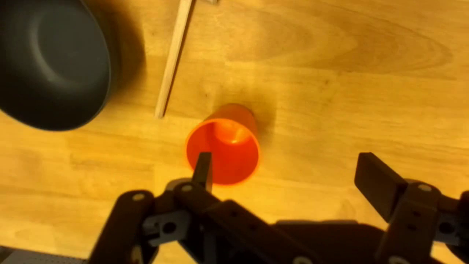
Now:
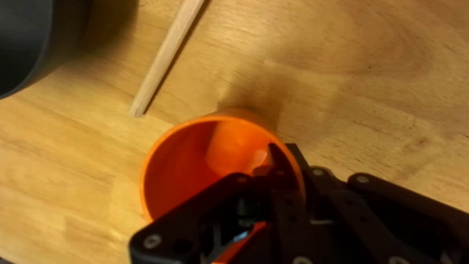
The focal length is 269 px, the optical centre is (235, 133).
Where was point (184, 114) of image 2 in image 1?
[188, 108]
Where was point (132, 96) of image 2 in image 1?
[153, 107]
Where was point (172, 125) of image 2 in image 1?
[183, 118]
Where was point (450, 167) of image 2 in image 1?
[347, 92]
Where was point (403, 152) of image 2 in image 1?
[319, 91]
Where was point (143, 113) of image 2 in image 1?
[162, 115]
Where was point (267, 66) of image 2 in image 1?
[227, 65]
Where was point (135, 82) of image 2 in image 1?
[153, 98]
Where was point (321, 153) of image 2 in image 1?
[275, 107]
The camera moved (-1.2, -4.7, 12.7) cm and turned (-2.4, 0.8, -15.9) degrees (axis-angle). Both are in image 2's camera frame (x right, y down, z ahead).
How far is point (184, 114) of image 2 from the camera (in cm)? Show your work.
Match in image 1: (188, 108)
Lens distortion: small
Without the rotation = (188, 108) rotated by (2.4, -0.8, 15.9) degrees = (194, 84)
Disparity in y = 84 - 114 = -30 px
Pixels from centre = 84 - 133 = -49 px
Depth = (focal length · move down - pixels from centre · move ahead) / disparity = (269 · (-4.7) - (-49) · 12.7) / (-30) = (-1264.3 - (-622.3)) / (-30) = -642 / (-30) = 21.4 cm
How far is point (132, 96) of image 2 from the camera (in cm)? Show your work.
Match in image 1: (153, 107)
Lens distortion: small
Without the rotation = (153, 107) rotated by (2.4, -0.8, 15.9) degrees = (160, 73)
Disparity in x = 160 - 132 = 28 px
Pixels from centre = 160 - 235 = -75 px
Depth = (focal length · move right - pixels from centre · move ahead) / disparity = (269 · (-1.2) - (-75) · 12.7) / 28 = (-322.8 - (-952.5)) / 28 = 629.7 / 28 = 22.5 cm
